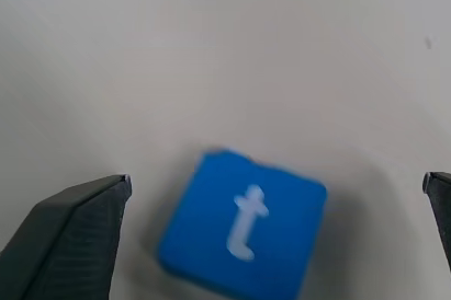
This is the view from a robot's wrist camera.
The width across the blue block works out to 3 centimeters.
